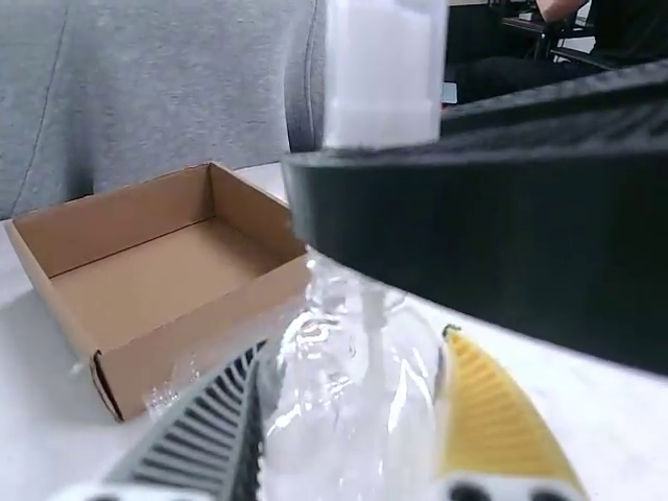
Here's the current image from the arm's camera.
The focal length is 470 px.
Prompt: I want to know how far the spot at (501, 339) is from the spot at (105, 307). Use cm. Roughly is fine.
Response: 26

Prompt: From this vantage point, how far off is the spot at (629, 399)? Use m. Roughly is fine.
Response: 0.26

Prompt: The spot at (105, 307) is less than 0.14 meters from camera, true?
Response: No

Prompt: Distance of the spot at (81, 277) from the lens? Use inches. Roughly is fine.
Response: 14

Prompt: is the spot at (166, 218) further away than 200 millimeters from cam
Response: Yes

